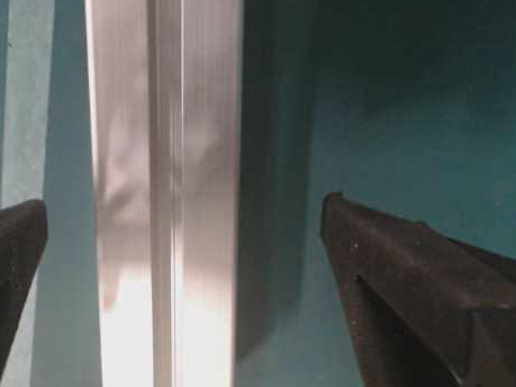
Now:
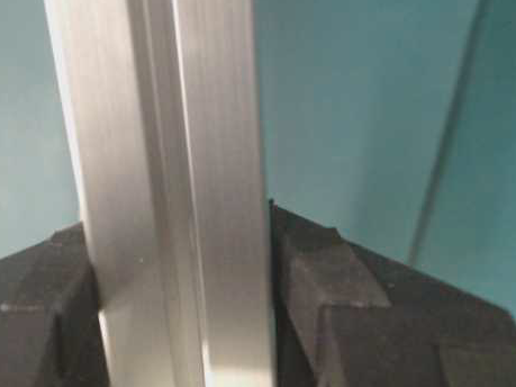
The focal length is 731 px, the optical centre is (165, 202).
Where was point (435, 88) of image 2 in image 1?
out of view
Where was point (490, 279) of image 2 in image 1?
out of view
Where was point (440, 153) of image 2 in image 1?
out of view
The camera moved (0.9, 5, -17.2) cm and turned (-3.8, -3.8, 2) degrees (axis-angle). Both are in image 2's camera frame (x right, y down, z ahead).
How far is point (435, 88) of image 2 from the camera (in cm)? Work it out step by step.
Same point in image 1: out of view, so can't triangulate
Estimated depth: about 37.0 cm
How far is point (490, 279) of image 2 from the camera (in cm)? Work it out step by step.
Same point in image 1: out of view, so can't triangulate
Estimated depth: about 41.2 cm
